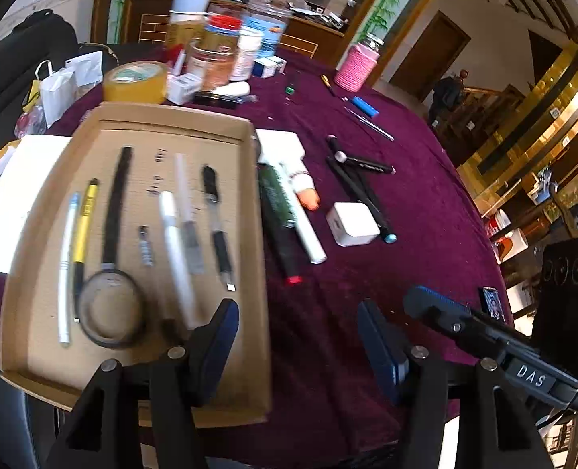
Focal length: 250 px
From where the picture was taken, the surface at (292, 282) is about 226 mm away.
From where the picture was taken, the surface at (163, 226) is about 202 mm away.
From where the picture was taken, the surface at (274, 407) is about 161 mm away.
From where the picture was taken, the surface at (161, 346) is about 151 mm away.
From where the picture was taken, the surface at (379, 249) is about 301 mm away.
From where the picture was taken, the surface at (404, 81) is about 3803 mm away.
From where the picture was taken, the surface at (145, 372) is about 65 mm away.
